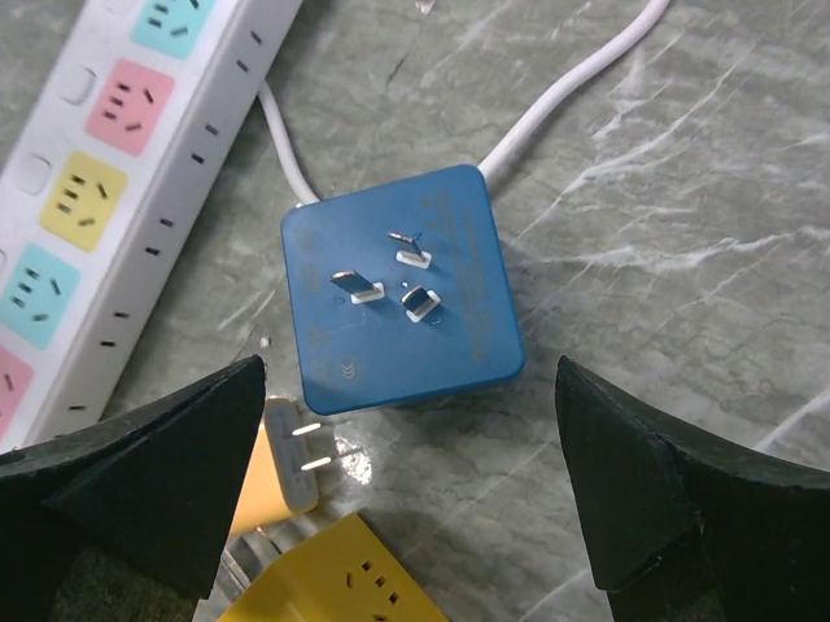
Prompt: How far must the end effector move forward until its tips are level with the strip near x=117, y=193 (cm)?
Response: ~7.9 centimeters

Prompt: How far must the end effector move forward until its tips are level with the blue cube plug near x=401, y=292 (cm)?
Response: ~0.8 centimeters

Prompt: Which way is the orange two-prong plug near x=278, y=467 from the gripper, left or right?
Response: Left

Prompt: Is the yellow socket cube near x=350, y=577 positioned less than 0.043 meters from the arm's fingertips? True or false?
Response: False

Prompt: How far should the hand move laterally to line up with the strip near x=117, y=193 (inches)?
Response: 4.5 inches left

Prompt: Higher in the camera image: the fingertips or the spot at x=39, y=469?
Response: The fingertips

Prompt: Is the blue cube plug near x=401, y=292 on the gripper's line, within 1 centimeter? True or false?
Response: False

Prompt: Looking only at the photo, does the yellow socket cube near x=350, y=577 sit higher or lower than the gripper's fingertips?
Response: Lower

